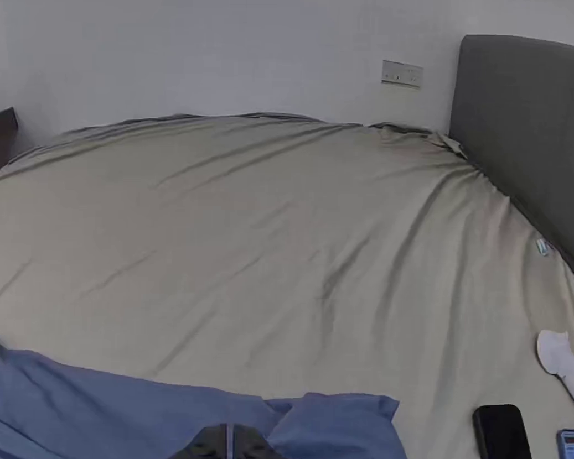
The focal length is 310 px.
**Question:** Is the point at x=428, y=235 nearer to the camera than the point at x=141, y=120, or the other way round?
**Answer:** the point at x=428, y=235

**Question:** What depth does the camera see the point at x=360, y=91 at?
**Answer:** 1312 mm

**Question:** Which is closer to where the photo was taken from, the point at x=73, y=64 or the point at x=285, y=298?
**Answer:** the point at x=285, y=298

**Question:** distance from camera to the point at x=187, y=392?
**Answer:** 277 mm

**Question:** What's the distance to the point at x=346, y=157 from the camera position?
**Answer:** 935 mm

